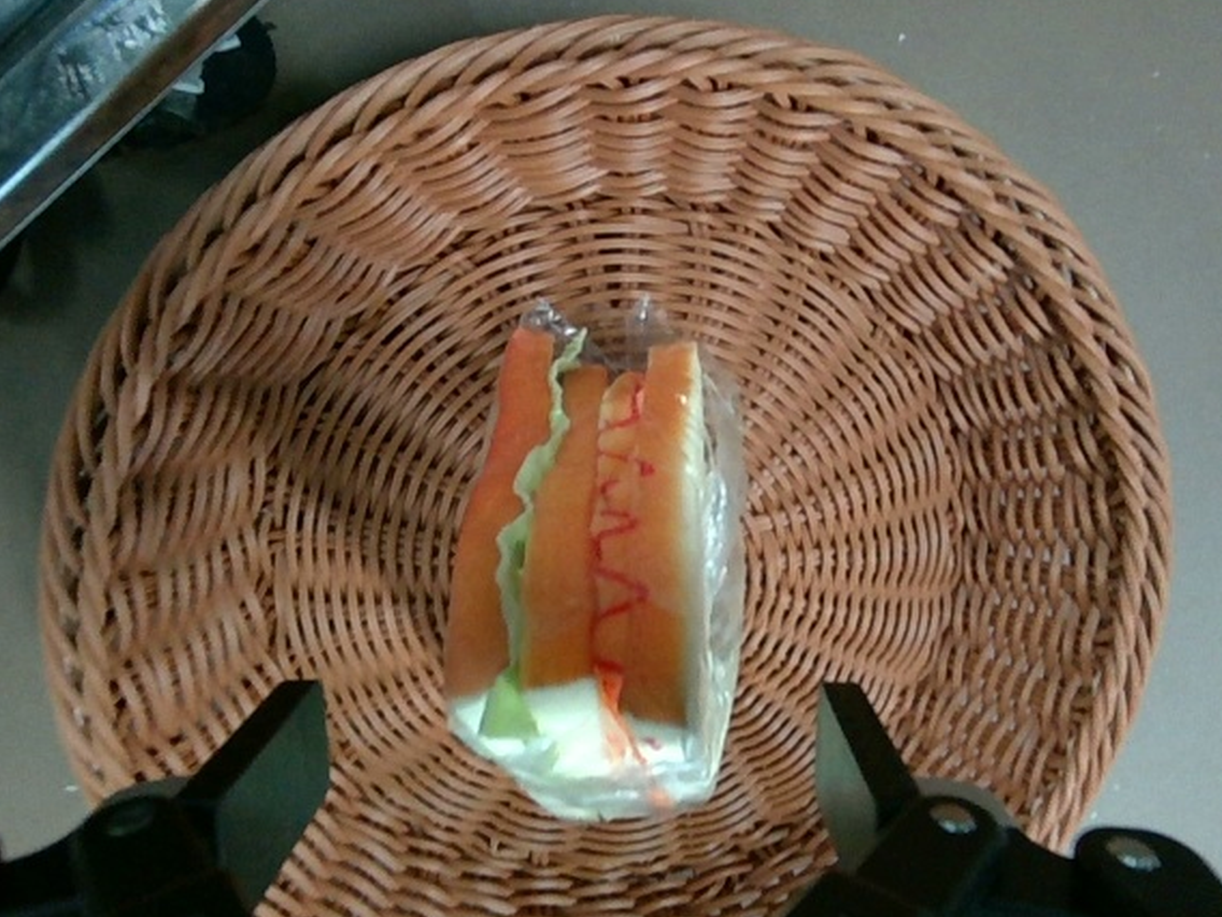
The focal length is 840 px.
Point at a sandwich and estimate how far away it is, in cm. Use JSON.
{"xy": [590, 549], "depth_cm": 15.7}
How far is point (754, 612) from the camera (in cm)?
26.0
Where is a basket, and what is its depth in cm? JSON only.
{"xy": [958, 332], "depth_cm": 24.1}
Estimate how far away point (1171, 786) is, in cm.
32.3
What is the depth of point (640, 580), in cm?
15.0
